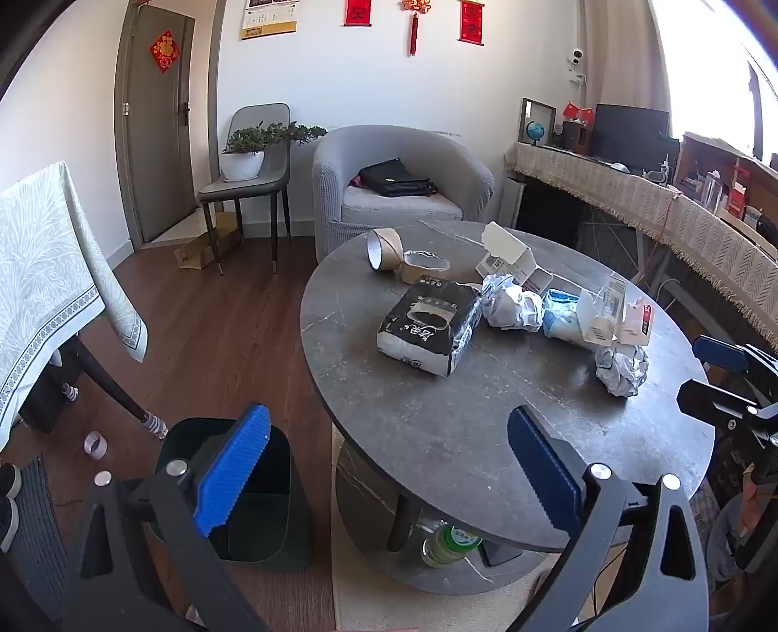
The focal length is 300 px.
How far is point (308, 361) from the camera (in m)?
0.20
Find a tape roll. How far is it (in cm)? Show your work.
Position in the image: (384, 246)
Endpoints: (385, 228), (385, 270)
Size in the image = 270 - 228 = 42 px
Actual size ~ 4.1 cm
Depth = focal length * actual size / size in the image = 300 * 4.1 / 42 = 29.3 cm
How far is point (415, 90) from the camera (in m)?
1.25
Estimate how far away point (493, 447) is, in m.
0.15
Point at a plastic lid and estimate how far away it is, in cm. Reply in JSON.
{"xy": [460, 540], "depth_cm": 28.9}
